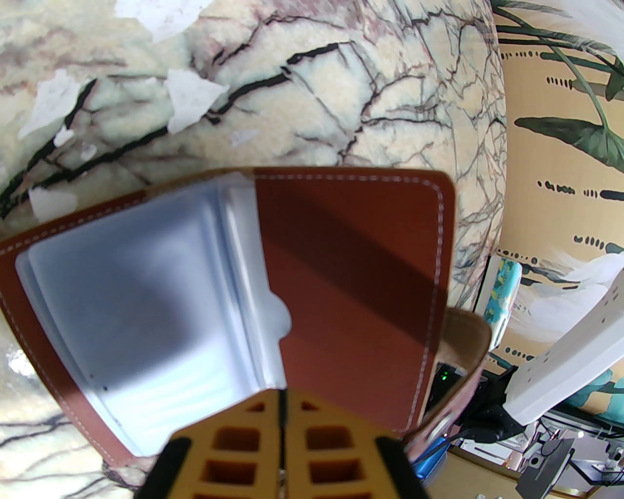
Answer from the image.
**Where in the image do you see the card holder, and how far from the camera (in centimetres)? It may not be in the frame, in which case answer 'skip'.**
(350, 273), 8.9 cm

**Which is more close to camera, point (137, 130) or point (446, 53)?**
point (137, 130)

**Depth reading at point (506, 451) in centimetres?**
279.9

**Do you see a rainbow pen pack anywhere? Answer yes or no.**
No

